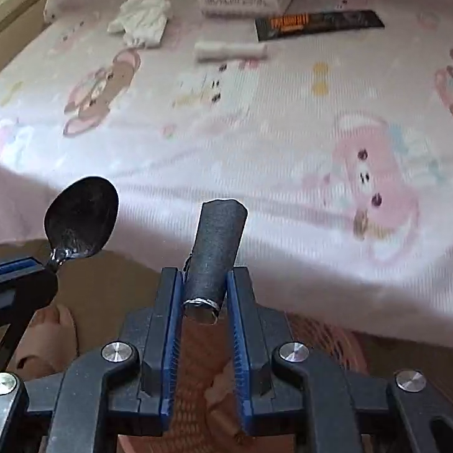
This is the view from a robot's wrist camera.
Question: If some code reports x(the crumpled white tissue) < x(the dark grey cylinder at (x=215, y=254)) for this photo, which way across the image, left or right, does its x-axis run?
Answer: right

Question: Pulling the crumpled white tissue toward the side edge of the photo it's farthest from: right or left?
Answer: right

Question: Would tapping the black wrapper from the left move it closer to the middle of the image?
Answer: no

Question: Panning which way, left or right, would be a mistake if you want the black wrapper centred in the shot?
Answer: left

